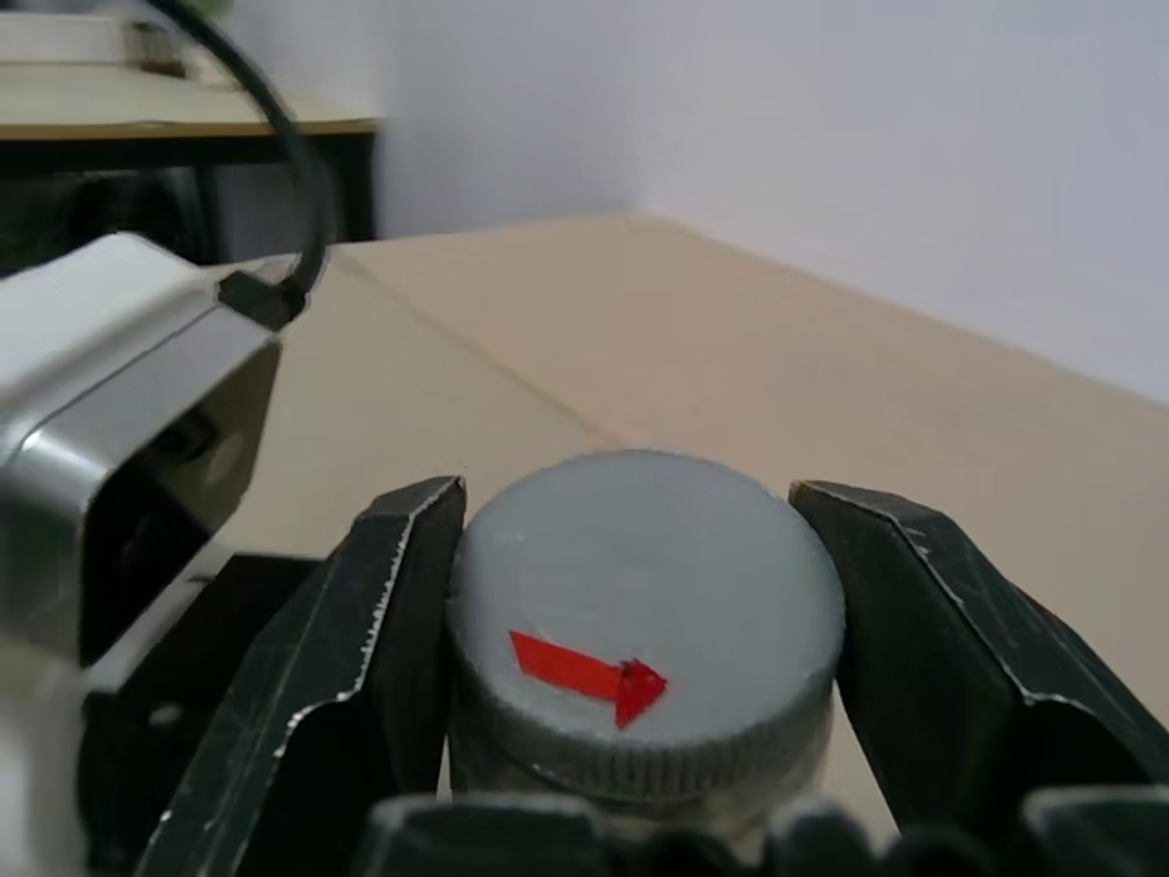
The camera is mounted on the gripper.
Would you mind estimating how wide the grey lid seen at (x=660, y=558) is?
0.042 m

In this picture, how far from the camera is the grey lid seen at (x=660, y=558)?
0.085 m

